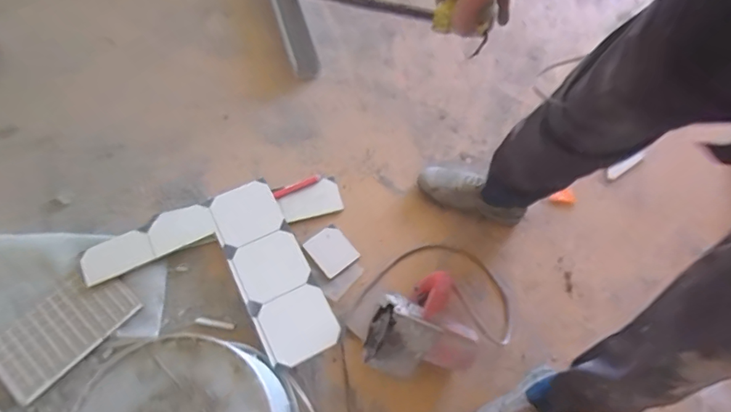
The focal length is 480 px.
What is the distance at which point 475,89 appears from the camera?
1282mm

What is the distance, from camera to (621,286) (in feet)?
3.651

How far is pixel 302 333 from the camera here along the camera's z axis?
0.951 meters

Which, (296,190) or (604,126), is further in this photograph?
(296,190)

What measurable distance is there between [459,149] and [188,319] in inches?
29.30

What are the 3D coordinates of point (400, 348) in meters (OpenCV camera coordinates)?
(0.070, 0.279, 0.953)

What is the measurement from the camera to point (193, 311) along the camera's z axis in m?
1.015

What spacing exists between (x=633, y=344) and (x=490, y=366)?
0.369 m

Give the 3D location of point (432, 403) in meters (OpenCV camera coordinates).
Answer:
(0.134, 0.393, 0.968)

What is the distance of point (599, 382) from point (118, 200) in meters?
1.011

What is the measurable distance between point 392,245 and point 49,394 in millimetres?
742

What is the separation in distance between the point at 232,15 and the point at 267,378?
0.992 meters

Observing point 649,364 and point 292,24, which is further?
point 292,24

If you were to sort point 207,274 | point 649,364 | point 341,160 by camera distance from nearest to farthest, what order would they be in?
point 649,364
point 207,274
point 341,160

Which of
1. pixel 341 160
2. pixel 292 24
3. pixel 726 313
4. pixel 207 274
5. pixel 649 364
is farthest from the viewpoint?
pixel 292 24

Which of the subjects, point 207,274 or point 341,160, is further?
point 341,160

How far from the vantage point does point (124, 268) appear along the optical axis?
3.346 ft

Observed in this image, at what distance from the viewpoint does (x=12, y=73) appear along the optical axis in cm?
134.7

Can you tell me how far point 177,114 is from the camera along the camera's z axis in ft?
3.902

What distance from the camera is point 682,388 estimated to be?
61.4 cm

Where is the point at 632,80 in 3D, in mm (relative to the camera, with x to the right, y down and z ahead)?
(323, -152, 588)

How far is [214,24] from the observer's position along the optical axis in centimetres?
133.8

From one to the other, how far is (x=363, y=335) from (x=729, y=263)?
65.6 cm
